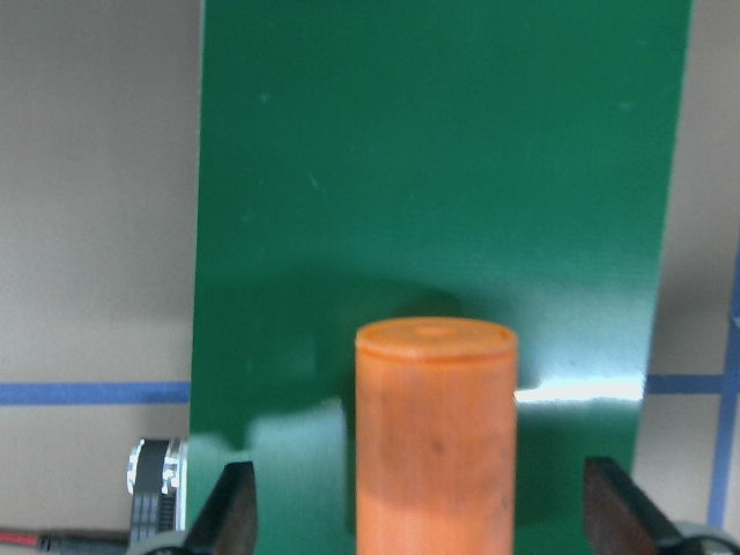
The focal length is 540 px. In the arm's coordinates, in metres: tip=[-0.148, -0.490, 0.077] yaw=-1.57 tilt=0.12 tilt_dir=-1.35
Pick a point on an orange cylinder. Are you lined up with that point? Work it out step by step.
Orange cylinder: at (435, 376)
Where the gripper would land: (414, 471)
Error right in the picture ≈ 0.002 m
Error up in the picture ≈ 0.034 m
Picture right, in the arm's axes = (cos(yaw), sin(yaw)) = (cos(-1.57), sin(-1.57)) = (0.001, -1.000)
Picture up, in the arm's axes = (-sin(yaw), cos(yaw)) = (1.000, 0.001)
Move = error right * picture right + error up * picture up = 0.002 * (0.001, -1.000) + 0.034 * (1.000, 0.001) = (0.034, -0.002) m
Goal = tip + move = (-0.148, -0.490) + (0.034, -0.002) = (-0.114, -0.492) m
Distance to move = sqrt(0.034^2 + (-0.002)^2) = 0.034 m
Lined up (within 0.02 m)? 0.034 >= 0.02, so no
